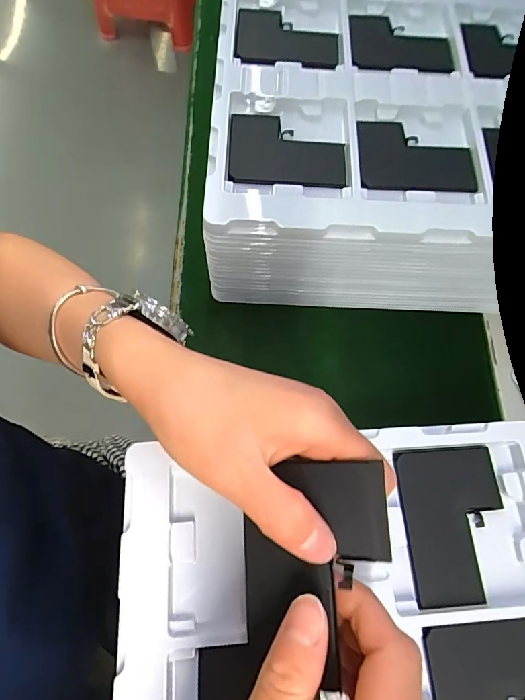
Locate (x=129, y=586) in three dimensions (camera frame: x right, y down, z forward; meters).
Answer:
(-0.075, 0.134, 0.236)

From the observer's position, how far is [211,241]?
0.308 meters

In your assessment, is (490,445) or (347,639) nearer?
(347,639)

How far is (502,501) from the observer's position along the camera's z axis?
0.270 metres

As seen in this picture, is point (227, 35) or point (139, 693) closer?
point (139, 693)

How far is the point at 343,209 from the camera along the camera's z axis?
11.68 inches

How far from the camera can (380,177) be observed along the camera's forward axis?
1.038 feet

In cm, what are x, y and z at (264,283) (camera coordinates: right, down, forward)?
(0.1, -5.7, 36.2)

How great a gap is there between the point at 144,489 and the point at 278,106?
1.000 ft

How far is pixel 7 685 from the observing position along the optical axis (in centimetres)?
21.0

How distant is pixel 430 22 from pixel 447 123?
12.9 centimetres

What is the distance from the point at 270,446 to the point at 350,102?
0.294m

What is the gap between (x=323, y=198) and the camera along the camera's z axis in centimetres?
30.5

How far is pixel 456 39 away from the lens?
36.3 centimetres

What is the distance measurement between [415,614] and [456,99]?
38.0 centimetres

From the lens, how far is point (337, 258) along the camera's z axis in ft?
1.055

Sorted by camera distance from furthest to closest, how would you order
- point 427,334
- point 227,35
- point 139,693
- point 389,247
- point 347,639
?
point 427,334
point 227,35
point 389,247
point 139,693
point 347,639

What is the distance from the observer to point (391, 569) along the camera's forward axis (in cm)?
24.8

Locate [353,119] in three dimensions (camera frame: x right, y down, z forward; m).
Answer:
(0.073, -0.185, 0.334)

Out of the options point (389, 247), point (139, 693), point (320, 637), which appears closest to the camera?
point (320, 637)

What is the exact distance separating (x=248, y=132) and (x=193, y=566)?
0.315m

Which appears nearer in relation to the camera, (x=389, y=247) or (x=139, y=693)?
(x=139, y=693)

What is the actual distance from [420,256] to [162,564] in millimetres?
276
